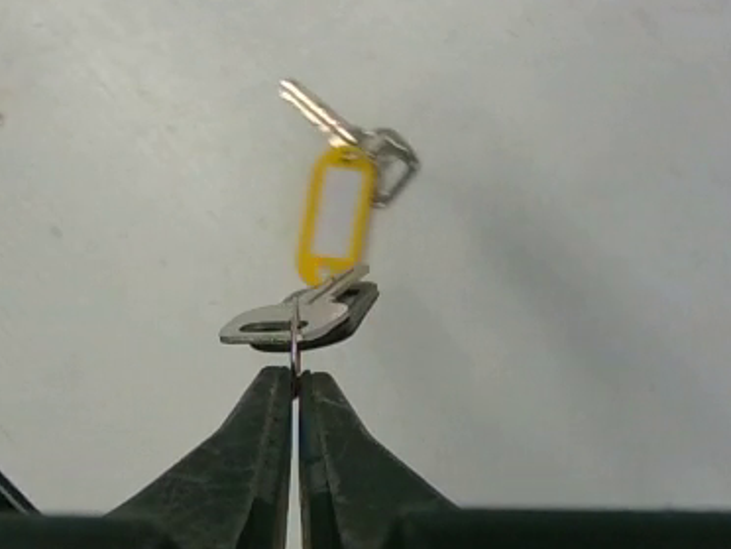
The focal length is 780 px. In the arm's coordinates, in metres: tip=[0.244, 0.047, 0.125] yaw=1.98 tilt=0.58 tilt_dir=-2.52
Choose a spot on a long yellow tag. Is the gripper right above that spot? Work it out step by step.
Long yellow tag: pixel (342, 180)
Spot straight below the gripper: (347, 239)
Offset right in the picture ≈ -0.001 m
Offset up in the picture ≈ 0.020 m
Picture right, in the arm's axes = (cos(yaw), sin(yaw)) = (cos(1.98), sin(1.98)) = (-0.398, 0.917)
Picture up, in the arm's axes = (-sin(yaw), cos(yaw)) = (-0.917, -0.398)
Move = offset right · picture right + offset up · picture up = -0.001 · (-0.398, 0.917) + 0.020 · (-0.917, -0.398) = (-0.018, -0.009) m
Target = tip + move = (0.244, 0.047) + (-0.018, -0.009) = (0.226, 0.038) m
Distance to move = √((-0.018)² + (-0.009)²) = 0.02012 m
Lined up (within 0.02 m)? 0.02012 ≥ 0.02, so no
